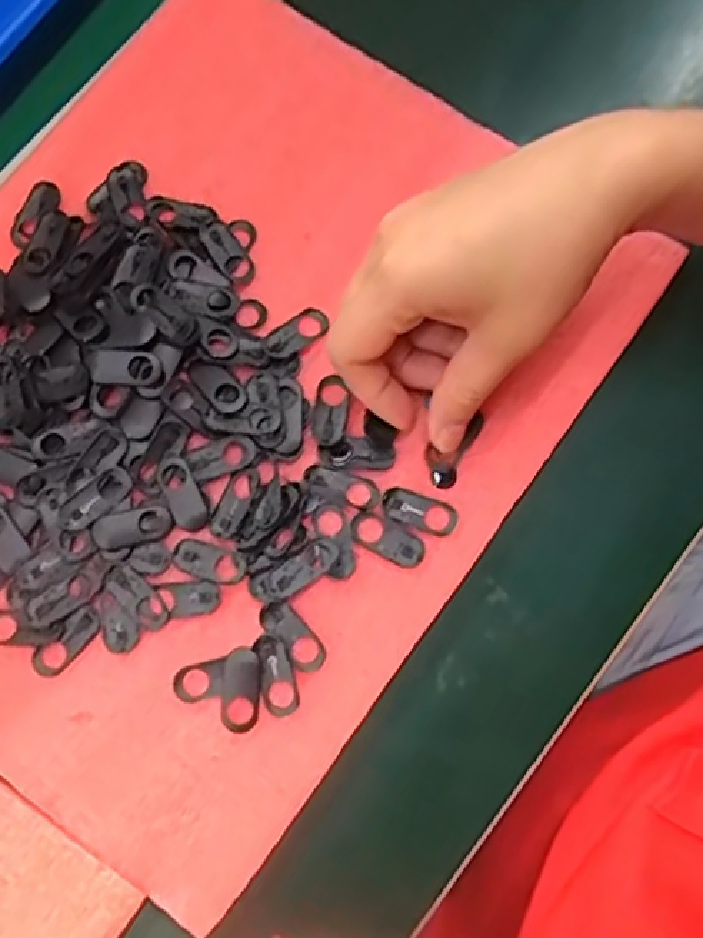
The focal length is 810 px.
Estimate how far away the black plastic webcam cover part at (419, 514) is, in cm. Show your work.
Edges: (381, 500), (456, 525)
Actual span ≈ 3.2 cm
Span in pixels = √((456 - 381)² + (525 - 500)²) = 79 px
Depth = focal length × actual span / span in pixels = 810 × 3.2 / 79 = 32.8 cm
